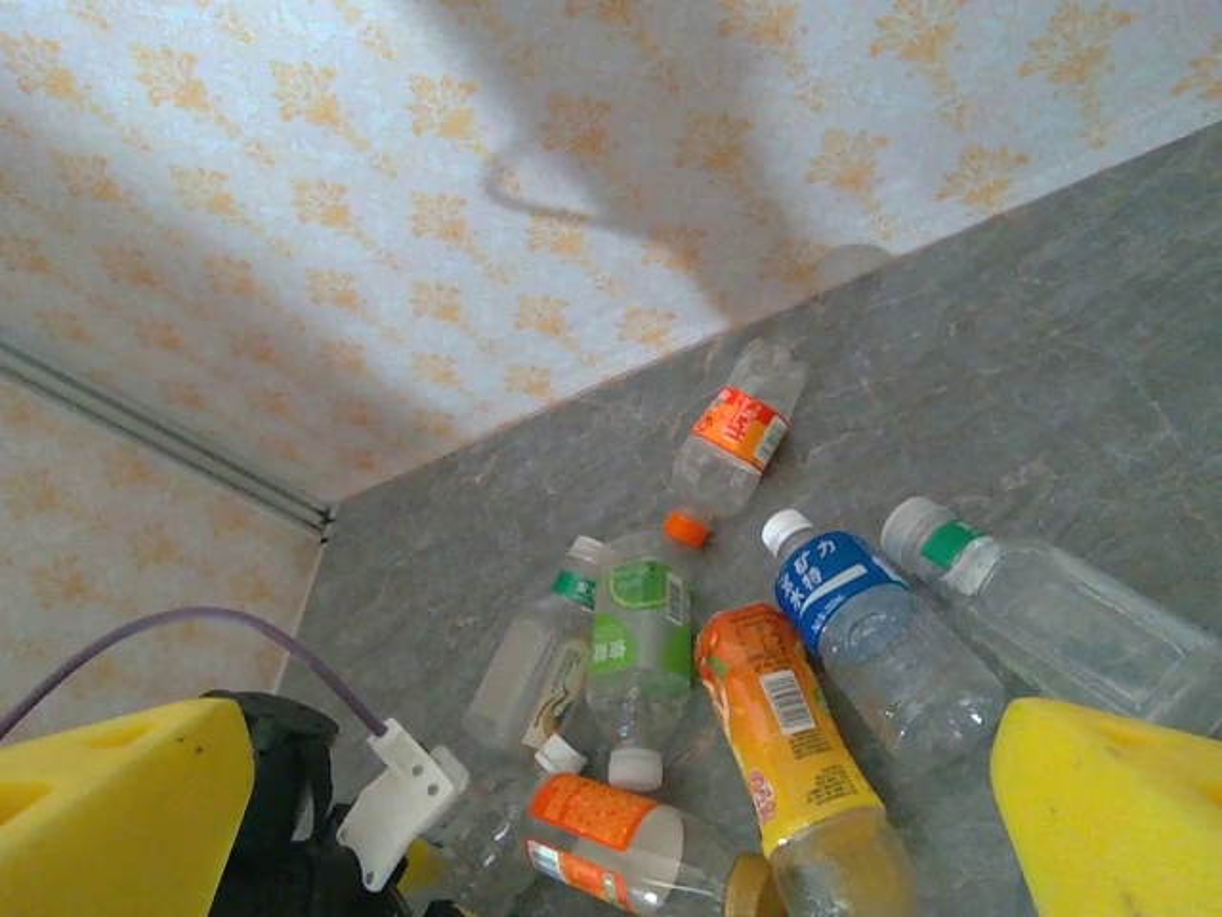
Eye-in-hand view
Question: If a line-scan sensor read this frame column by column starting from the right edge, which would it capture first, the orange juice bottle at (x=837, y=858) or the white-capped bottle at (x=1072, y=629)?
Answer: the white-capped bottle

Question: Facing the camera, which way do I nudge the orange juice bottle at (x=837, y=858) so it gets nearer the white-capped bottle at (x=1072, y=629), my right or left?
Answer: left

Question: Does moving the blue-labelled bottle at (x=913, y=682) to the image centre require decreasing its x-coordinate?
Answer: yes

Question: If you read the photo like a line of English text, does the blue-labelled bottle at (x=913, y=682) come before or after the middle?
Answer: after

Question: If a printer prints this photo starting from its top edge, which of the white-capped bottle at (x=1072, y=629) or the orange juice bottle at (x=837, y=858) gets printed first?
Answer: the white-capped bottle

